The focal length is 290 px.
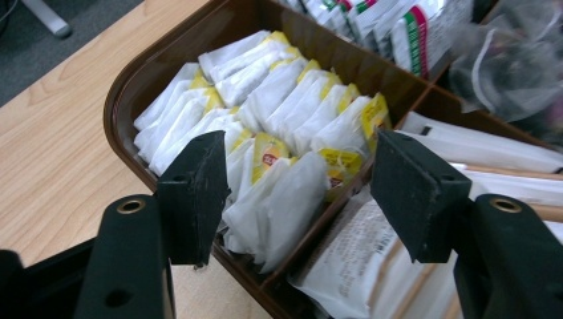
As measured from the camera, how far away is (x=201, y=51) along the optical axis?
0.180 metres

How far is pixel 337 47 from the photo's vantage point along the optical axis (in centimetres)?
16.8

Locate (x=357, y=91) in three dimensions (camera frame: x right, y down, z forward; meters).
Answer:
(0.047, -0.043, 0.178)

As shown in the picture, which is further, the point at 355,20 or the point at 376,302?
the point at 355,20

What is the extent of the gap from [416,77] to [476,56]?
0.026 m

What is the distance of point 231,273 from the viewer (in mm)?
112

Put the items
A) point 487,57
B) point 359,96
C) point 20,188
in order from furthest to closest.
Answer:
point 20,188, point 359,96, point 487,57

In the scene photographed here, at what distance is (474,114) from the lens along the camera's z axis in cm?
13.3

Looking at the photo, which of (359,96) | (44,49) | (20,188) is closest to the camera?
(359,96)

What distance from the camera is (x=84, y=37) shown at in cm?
130.0

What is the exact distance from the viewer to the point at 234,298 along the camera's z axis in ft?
0.516

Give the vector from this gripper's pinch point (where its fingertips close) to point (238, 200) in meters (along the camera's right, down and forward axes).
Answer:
(-0.030, 0.017, 0.023)

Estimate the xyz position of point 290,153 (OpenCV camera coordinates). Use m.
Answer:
(0.005, -0.003, 0.160)

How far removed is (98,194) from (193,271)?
0.282 ft

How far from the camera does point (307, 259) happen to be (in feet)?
0.431

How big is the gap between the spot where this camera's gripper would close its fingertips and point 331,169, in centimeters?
3.9

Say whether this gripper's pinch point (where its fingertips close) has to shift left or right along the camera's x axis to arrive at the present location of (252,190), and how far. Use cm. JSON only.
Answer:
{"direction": "left", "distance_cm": 2.3}

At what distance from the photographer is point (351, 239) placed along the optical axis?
0.408 feet

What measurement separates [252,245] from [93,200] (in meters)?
0.131

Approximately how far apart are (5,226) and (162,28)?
190mm

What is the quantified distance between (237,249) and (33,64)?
1.624 metres

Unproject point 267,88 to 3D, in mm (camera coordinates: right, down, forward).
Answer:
(-8, -42, 168)

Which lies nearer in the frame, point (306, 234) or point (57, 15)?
point (306, 234)

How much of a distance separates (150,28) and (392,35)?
0.706ft

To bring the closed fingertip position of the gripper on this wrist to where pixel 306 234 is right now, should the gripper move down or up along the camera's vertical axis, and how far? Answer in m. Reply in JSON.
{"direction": "down", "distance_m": 0.030}

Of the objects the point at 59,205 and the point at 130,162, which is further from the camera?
the point at 59,205

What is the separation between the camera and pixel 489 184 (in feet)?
0.394
